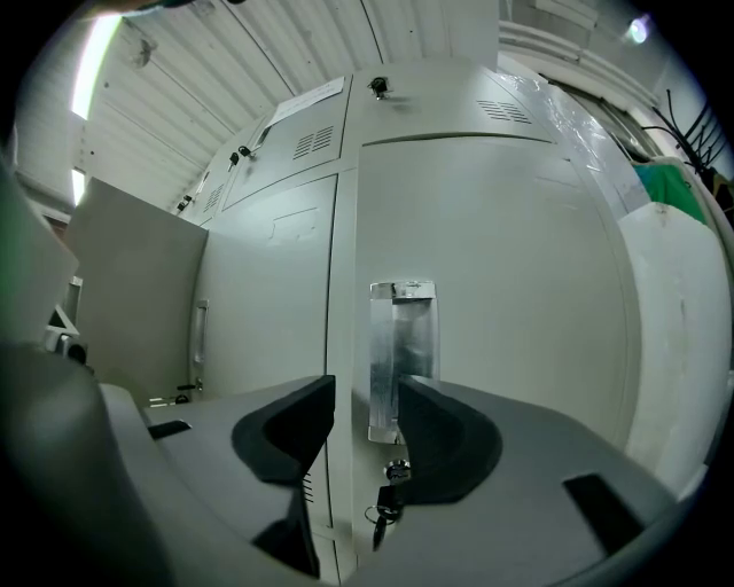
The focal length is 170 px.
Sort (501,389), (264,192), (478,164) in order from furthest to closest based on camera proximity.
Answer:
(264,192), (478,164), (501,389)

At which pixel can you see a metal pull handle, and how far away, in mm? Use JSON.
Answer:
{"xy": [401, 327], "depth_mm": 111}

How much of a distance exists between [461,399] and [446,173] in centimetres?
17.9

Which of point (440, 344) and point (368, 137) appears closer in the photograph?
point (440, 344)

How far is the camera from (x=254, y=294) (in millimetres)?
179

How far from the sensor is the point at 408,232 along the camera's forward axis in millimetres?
136

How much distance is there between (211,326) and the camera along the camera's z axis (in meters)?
0.196

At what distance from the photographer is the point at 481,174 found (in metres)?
0.128

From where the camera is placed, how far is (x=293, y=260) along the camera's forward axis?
171 millimetres

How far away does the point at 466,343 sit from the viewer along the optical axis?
0.347ft

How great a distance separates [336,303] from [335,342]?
33mm

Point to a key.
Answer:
(384, 505)

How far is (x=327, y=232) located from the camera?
166 mm

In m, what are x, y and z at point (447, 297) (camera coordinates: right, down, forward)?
(0.059, 0.006, 0.116)

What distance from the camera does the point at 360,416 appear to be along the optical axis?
0.116 metres

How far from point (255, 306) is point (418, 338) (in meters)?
0.171

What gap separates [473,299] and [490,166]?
5.37 inches

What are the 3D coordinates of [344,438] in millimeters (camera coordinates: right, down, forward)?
(-17, 126, 119)

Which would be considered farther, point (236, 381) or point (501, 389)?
point (236, 381)
